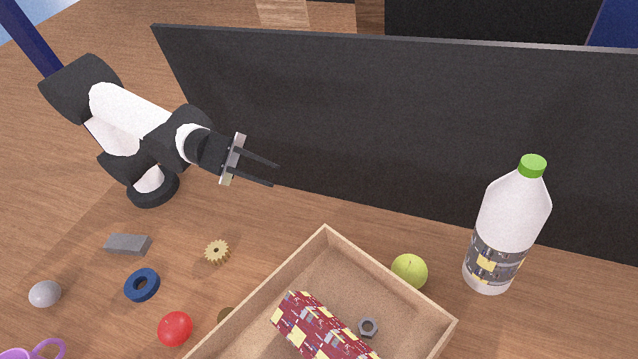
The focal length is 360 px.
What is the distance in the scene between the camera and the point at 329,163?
1.194 meters

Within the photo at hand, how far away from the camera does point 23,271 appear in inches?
70.23

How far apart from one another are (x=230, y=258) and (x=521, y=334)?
58.4 centimetres

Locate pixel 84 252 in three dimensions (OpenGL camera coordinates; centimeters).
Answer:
(-57.3, -17.8, -87.4)

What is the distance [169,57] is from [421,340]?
1.042m

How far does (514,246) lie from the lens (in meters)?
0.536

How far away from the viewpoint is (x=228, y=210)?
0.896 metres

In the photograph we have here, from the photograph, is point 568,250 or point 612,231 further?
point 568,250

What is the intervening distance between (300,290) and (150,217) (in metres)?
0.457

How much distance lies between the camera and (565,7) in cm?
116.7

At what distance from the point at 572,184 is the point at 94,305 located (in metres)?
1.147

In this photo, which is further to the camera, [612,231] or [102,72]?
[612,231]

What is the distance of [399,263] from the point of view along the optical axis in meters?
0.669

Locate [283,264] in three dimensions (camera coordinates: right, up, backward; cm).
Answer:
(-6.8, -16.3, -68.6)

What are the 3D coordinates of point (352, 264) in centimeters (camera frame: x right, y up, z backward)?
(7.0, -17.7, -74.4)

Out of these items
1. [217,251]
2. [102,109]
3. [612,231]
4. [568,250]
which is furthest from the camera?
[568,250]

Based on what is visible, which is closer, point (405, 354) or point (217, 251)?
point (405, 354)

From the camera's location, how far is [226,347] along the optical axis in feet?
2.194

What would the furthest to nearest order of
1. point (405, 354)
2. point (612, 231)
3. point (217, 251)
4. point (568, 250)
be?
1. point (568, 250)
2. point (612, 231)
3. point (217, 251)
4. point (405, 354)

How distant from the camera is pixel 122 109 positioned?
2.314 feet

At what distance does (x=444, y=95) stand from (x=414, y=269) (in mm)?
425

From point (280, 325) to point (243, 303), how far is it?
0.080m

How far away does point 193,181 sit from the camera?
0.982 metres
